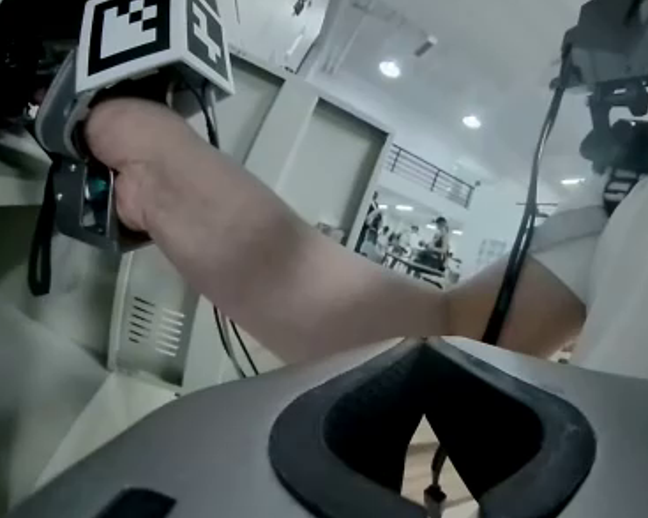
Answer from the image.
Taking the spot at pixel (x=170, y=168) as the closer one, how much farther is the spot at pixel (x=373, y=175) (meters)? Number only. 0.179
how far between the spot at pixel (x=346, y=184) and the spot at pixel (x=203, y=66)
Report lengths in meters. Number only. 0.215
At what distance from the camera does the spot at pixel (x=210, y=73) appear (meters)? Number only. 0.160
